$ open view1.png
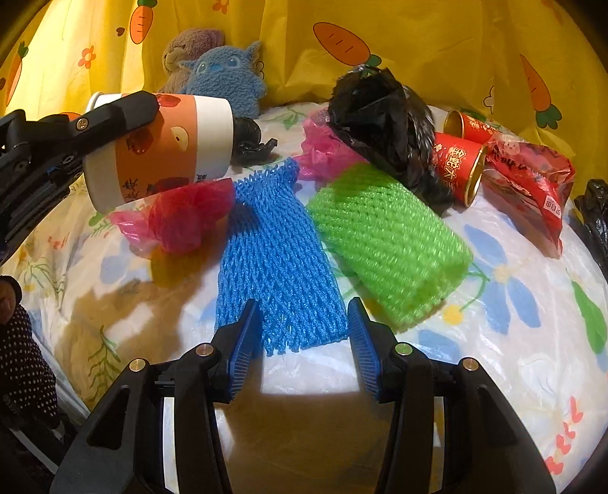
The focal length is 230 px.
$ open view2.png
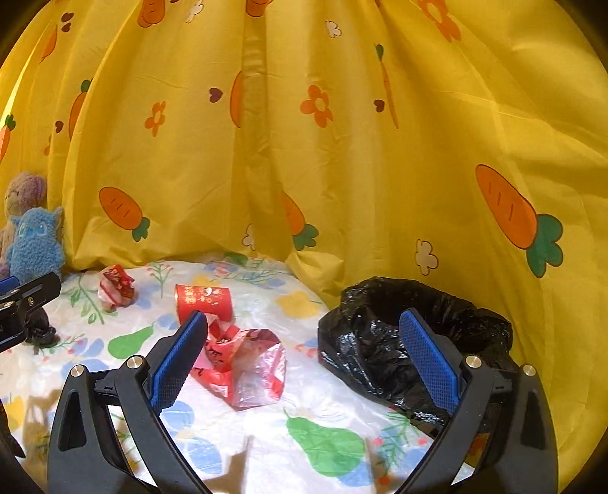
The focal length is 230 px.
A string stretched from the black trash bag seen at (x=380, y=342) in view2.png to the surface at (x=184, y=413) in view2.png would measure 0.228m.
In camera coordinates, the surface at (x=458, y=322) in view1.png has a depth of 0.112m.
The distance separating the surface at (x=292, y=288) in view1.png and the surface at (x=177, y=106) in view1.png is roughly 0.118m.
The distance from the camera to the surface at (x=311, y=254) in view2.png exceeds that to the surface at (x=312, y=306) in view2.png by 0.071m.
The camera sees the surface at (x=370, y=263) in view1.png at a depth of 0.127m.
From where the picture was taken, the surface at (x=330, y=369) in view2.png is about 0.258m away.
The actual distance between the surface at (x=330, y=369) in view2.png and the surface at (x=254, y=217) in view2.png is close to 0.380m.
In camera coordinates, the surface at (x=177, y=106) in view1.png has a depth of 0.090m.
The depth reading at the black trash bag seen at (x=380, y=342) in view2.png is 0.238m.
